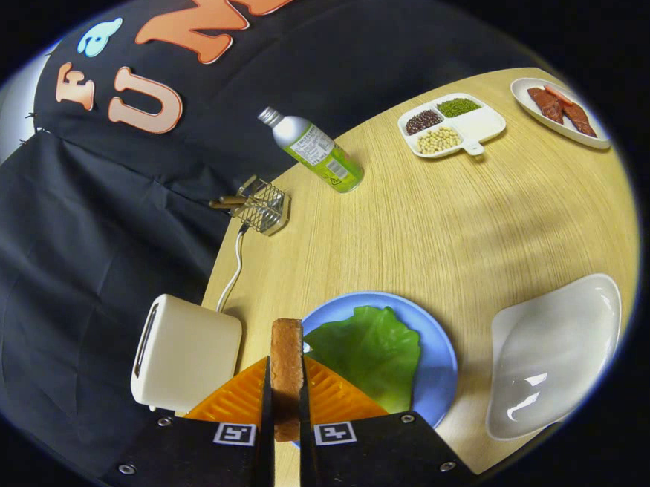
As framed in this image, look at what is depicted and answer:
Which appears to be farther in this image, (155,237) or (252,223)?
(155,237)

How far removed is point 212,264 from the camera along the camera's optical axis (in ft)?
3.299

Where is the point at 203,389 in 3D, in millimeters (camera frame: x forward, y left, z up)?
(275, 177, -257)

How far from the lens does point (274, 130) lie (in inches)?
12.08

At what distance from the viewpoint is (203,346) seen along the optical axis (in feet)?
1.010

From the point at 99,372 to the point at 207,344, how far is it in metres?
0.792

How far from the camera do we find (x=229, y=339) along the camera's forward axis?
1.132 ft

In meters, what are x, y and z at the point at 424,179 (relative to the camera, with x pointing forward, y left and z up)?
(0.294, -0.133, 0.098)

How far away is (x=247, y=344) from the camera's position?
1.209 feet

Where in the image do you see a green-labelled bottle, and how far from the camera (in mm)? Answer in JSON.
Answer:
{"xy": [316, 151], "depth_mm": 327}

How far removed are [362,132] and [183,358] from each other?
0.586 meters

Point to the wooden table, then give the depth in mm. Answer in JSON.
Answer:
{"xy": [473, 222], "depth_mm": 220}

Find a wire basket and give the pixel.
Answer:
[264,206]

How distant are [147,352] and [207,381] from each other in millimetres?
109

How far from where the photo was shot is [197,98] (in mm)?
510

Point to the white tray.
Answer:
(551,352)

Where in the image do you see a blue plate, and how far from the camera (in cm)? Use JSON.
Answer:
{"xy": [436, 355], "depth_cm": 16.0}

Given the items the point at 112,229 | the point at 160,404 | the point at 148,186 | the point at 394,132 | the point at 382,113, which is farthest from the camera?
the point at 148,186

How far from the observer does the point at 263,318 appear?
38.3cm

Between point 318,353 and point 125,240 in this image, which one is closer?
point 318,353

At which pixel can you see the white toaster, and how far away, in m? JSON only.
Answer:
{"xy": [183, 352], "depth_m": 0.280}

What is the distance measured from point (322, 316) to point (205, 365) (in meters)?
0.216

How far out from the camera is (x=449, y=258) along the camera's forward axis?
0.734 feet
